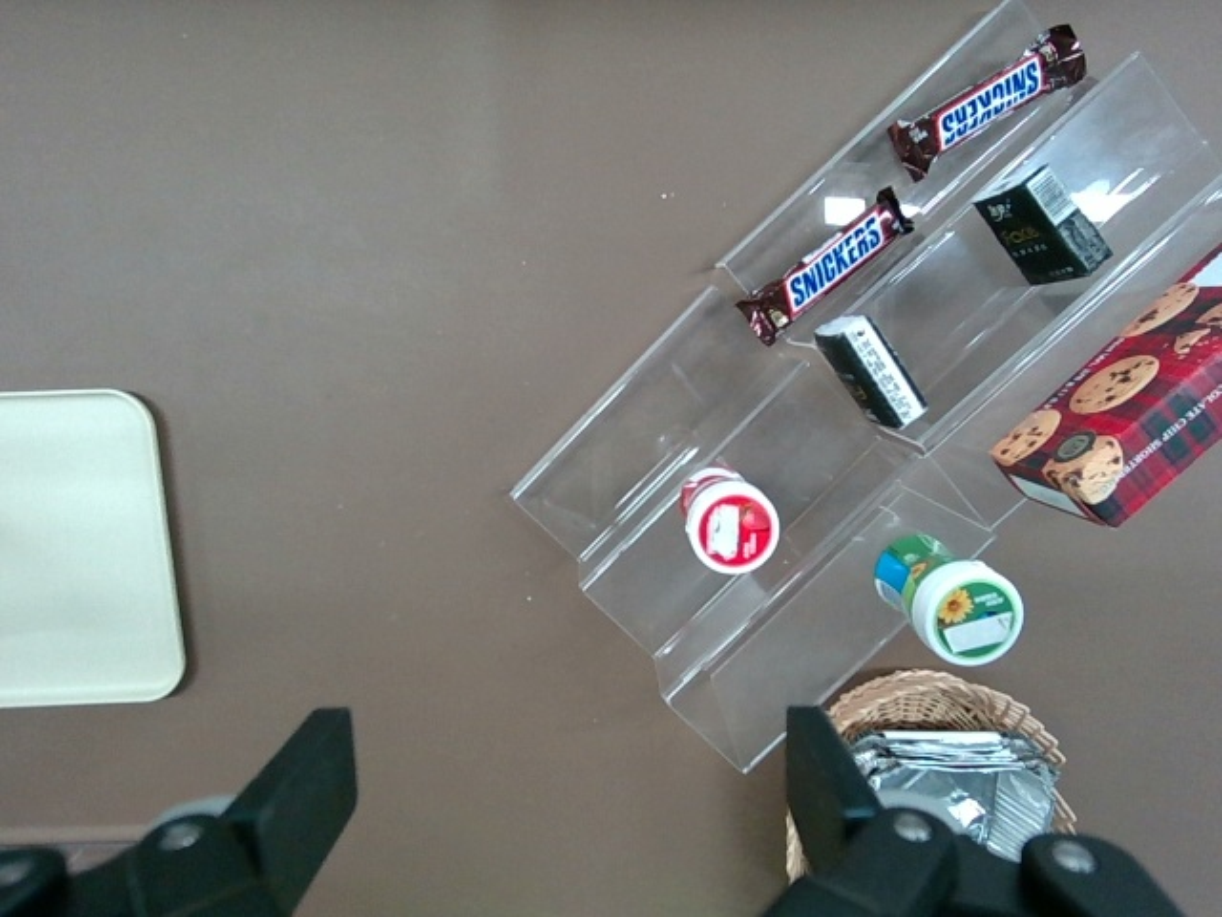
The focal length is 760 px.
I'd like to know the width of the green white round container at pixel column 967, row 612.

47 mm

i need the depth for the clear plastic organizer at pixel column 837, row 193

578 mm

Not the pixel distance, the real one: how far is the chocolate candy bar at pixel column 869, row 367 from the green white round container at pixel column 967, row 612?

140 mm

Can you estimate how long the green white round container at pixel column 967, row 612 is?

85 mm

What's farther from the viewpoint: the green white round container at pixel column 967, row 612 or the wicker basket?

the wicker basket

